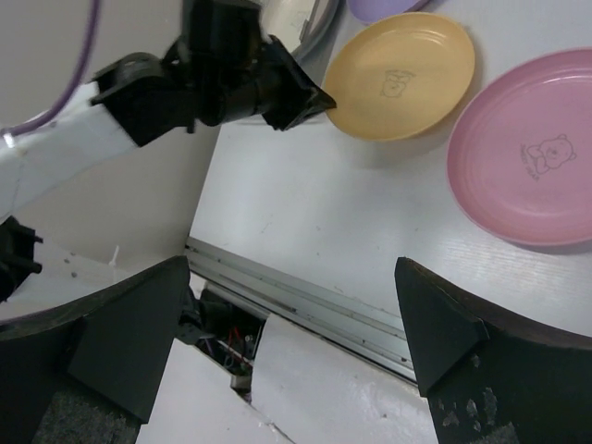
Which direction and how far sideways to align the fingertips with the pink plate @ 521,147, in centimetres? Just the number. Positive means right. Answer: +23.5
Along the approach axis only, how far from the fingertips to the pink plate @ 521,147, in centimetres? Just the number. Answer: 22.5
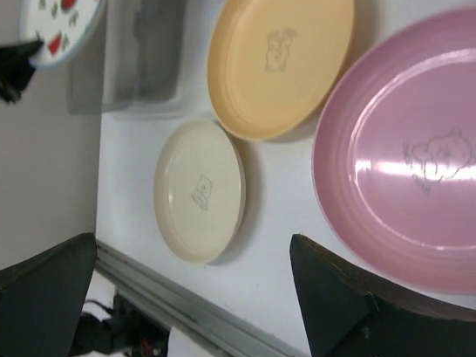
Which direction and how far sideways to align the fingertips with the pink plate @ 393,160, in centimetres? Just the number. Use signs: + is right. Answer: +16.3
Along the approach axis only, how far from the fingertips to the cream plate @ 200,178, in centimetres? Just the number. Answer: 25.5
